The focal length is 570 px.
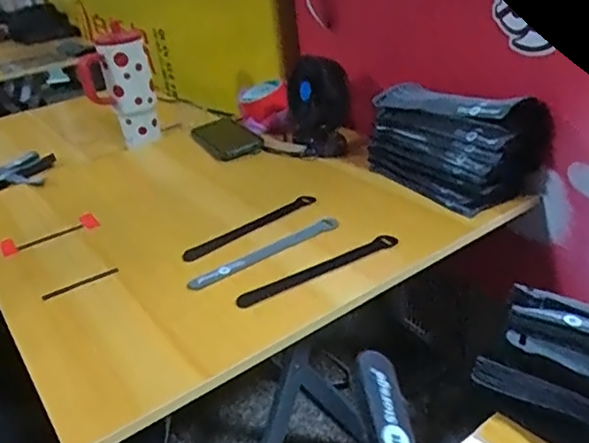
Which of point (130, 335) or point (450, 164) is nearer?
point (130, 335)

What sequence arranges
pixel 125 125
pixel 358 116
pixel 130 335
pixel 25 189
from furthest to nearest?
pixel 125 125, pixel 358 116, pixel 25 189, pixel 130 335

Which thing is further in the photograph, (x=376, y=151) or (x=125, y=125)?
(x=125, y=125)

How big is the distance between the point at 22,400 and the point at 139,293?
220mm

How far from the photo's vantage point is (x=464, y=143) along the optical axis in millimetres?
779

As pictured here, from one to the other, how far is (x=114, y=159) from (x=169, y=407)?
0.835m

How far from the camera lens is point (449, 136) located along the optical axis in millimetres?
798

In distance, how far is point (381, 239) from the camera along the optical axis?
709mm

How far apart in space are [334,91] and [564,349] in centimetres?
67.0

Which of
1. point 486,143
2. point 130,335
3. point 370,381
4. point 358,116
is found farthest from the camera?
point 358,116

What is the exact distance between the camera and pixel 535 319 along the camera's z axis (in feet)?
1.514

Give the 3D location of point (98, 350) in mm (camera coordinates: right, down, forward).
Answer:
(-213, 140, 625)

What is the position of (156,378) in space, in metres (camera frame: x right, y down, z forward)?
(-0.145, 0.165, 0.603)

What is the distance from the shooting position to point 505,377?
47.9cm

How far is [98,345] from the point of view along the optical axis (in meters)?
0.629

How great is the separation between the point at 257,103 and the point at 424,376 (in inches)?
27.00

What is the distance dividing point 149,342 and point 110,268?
122mm

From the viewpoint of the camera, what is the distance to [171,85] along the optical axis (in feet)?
7.602

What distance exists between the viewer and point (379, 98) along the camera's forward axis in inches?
35.61

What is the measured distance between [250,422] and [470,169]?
73.4 cm

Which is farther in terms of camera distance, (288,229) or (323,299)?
(288,229)

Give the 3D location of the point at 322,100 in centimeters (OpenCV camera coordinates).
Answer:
(5.0, -21.6, 102.9)

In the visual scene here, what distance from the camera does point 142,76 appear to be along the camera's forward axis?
4.509 ft
